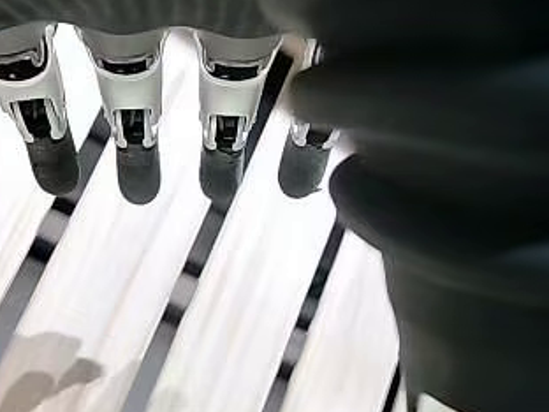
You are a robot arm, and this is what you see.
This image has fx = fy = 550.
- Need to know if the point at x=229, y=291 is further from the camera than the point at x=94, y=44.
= Yep.
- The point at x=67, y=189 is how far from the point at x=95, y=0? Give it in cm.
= 9.9
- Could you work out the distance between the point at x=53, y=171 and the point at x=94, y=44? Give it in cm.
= 4.5
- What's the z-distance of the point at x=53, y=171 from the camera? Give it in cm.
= 16.5
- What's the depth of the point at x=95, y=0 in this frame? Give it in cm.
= 8.8
